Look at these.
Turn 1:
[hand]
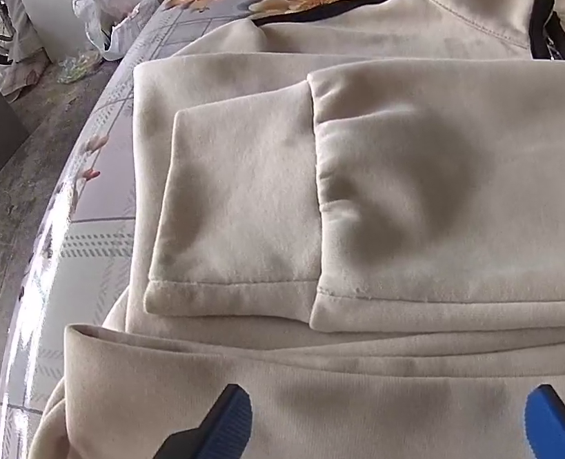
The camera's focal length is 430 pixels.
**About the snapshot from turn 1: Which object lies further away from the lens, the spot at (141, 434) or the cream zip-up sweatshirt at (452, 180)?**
the cream zip-up sweatshirt at (452, 180)

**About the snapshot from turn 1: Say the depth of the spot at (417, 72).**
19.6 cm

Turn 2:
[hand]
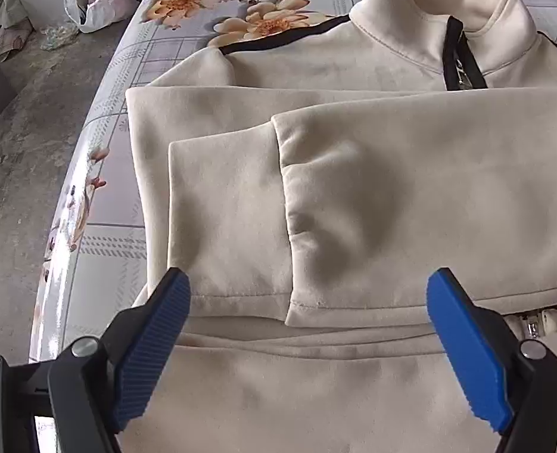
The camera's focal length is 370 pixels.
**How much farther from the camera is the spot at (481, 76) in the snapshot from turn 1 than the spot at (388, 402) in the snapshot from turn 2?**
3.0 cm

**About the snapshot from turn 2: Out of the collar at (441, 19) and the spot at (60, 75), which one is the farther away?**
the spot at (60, 75)

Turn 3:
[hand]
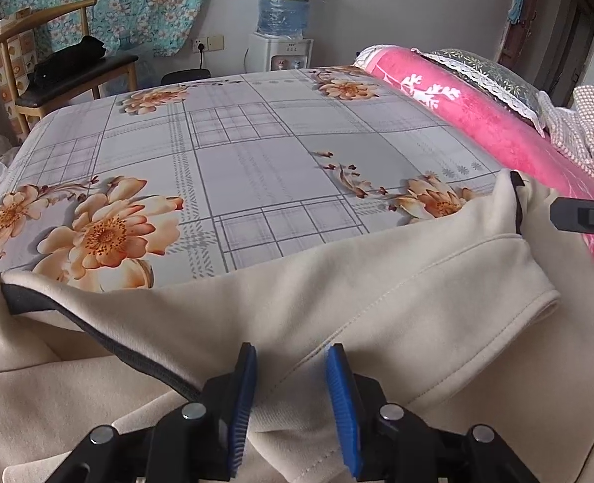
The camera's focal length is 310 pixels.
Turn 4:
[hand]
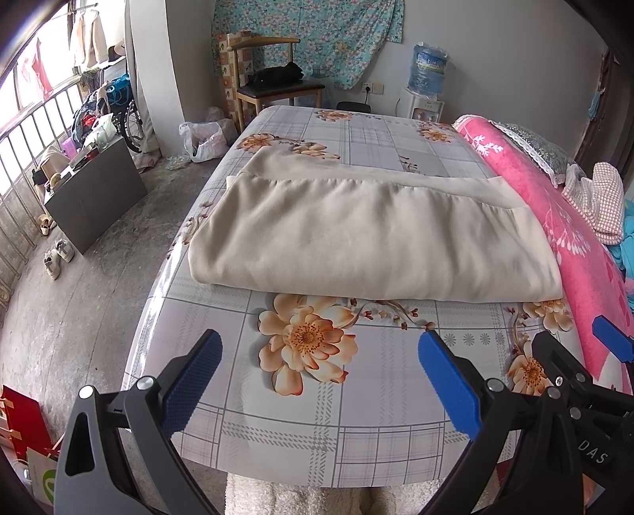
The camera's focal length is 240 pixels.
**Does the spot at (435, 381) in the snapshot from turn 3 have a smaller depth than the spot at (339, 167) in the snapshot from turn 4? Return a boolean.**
true

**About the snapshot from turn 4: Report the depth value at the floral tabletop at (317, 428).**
17.6 cm

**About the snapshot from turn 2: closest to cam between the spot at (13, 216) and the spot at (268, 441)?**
the spot at (268, 441)

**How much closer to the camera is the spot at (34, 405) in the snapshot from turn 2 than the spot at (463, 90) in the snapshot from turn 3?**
36.4 cm

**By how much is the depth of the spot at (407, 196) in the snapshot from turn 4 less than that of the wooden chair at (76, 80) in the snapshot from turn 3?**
40.7 cm

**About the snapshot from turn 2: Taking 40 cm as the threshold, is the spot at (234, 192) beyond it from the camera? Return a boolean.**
false

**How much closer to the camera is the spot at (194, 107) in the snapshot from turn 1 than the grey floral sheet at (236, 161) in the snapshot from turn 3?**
5.1 cm

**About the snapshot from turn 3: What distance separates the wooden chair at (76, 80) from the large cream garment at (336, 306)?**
105.0 cm

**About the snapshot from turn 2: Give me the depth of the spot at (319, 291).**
17.9 cm

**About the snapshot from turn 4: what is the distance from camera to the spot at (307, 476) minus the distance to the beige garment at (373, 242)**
-9.4 cm

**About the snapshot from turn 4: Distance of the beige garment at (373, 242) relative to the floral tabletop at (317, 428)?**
18.6 cm

